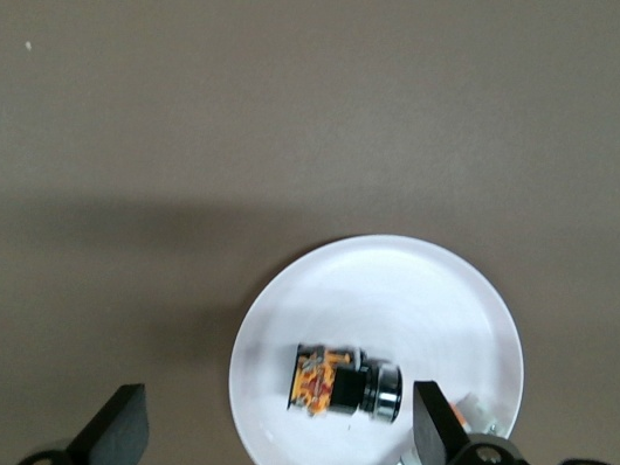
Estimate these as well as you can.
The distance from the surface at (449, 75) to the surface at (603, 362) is 22.0 centimetres.
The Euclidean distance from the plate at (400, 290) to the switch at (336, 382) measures 7.1 centimetres.
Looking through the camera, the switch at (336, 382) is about 27.0 centimetres away.
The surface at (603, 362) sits 30.7 centimetres from the camera.
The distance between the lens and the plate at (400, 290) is 29.3 centimetres.
